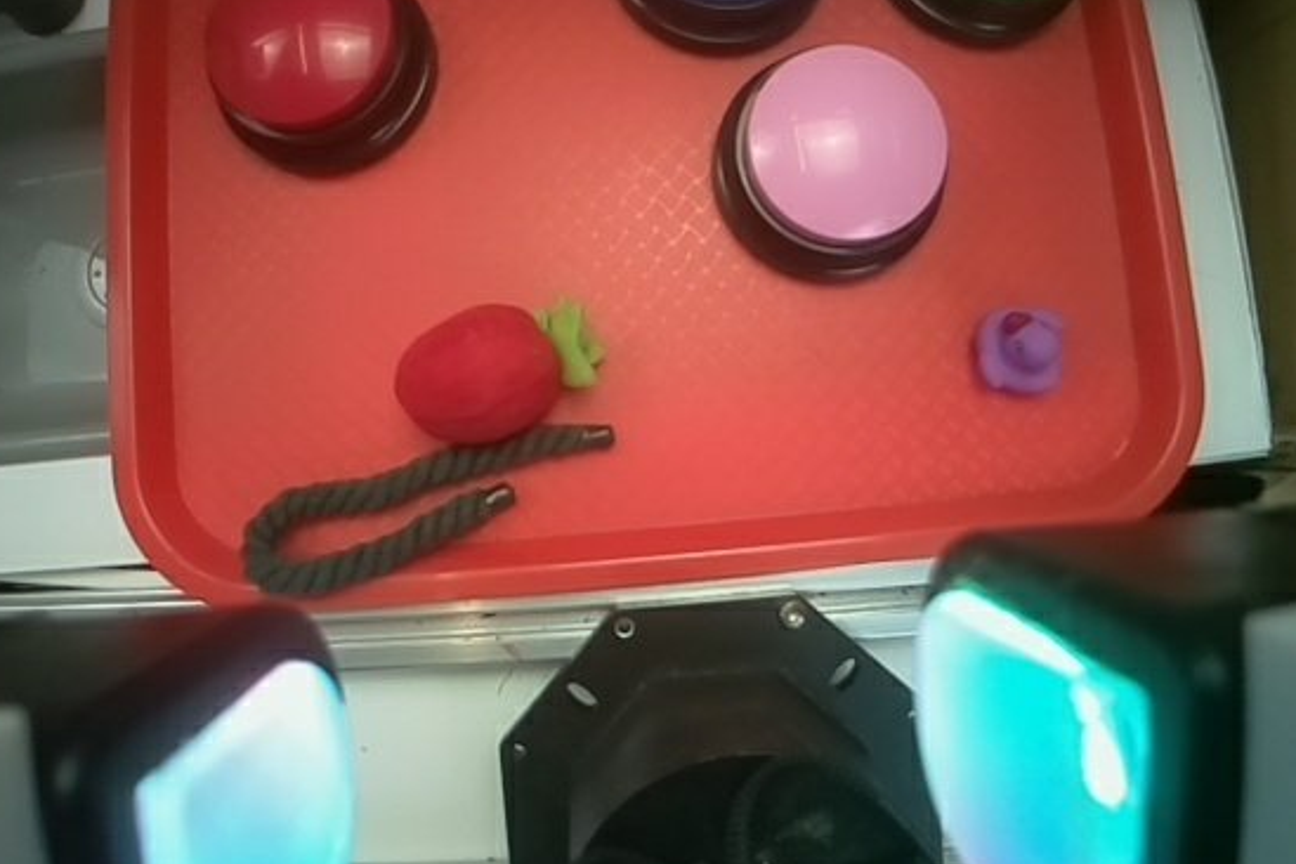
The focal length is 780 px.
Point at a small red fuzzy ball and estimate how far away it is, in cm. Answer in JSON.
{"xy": [478, 374], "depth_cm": 25.5}
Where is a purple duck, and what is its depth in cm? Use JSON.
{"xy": [1020, 350], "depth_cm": 27.9}
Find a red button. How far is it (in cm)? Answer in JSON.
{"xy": [303, 34], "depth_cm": 26.5}
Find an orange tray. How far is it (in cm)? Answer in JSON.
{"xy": [874, 440], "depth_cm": 29.4}
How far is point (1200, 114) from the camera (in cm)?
31.3
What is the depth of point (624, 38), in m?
0.305
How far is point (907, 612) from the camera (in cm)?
28.6
